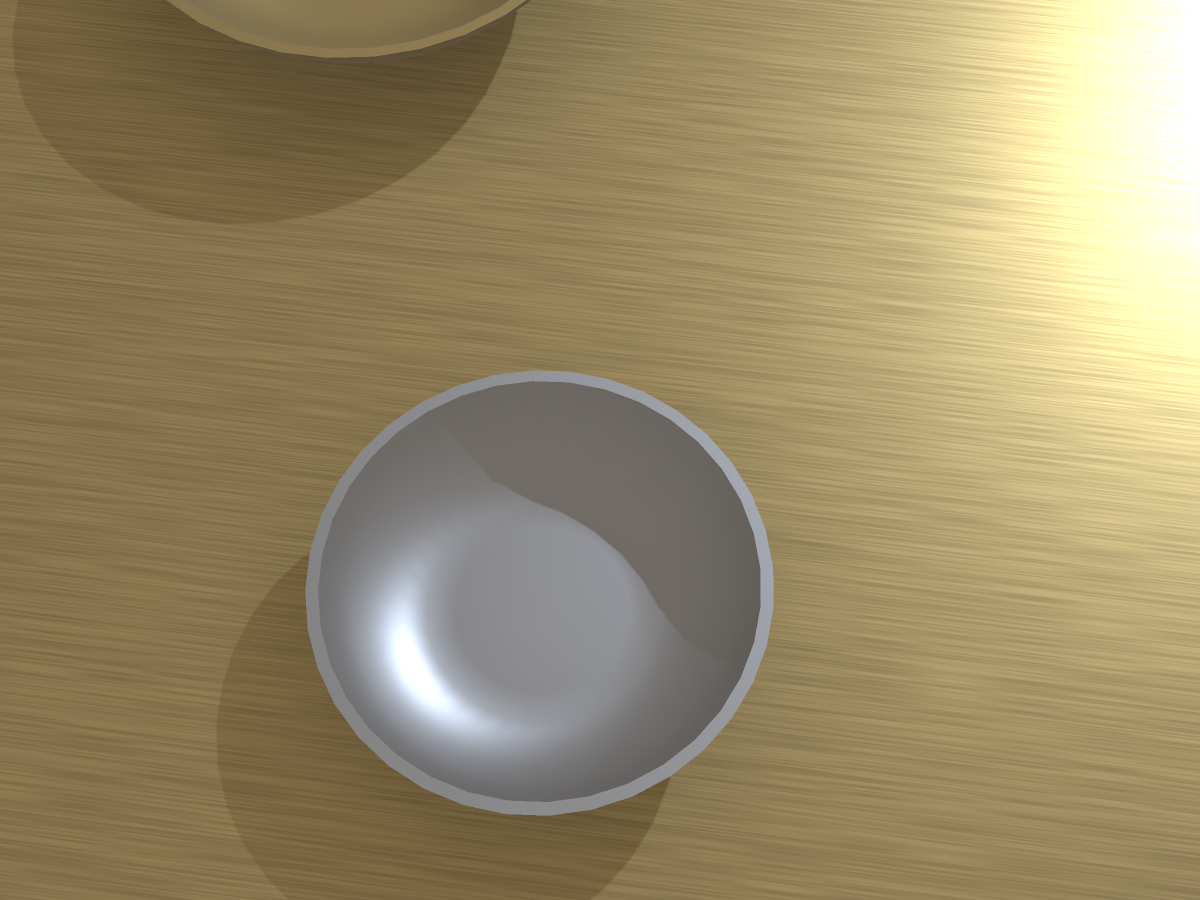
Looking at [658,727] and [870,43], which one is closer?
[658,727]

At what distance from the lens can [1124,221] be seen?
432 millimetres

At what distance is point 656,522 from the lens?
38.9 centimetres

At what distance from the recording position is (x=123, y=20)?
18.12 inches

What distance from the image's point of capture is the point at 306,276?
1.394 ft

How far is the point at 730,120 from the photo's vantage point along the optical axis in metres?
0.45

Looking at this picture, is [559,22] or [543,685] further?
[559,22]

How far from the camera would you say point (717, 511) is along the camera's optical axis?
1.241 ft

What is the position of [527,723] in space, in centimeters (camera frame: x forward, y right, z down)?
(37.0, -1.7, 6.6)

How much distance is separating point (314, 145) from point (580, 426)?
0.405ft

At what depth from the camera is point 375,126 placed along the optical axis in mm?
445

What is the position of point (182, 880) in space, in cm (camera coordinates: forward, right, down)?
(35.9, -9.7, 10.0)

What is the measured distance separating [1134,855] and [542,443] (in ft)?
0.57

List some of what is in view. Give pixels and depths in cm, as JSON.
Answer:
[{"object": "bowl", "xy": [539, 593], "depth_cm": 38.4}]

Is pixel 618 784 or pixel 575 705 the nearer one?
pixel 618 784

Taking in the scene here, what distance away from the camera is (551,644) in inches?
14.89

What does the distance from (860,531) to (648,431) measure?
61mm

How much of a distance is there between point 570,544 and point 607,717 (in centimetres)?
4.6
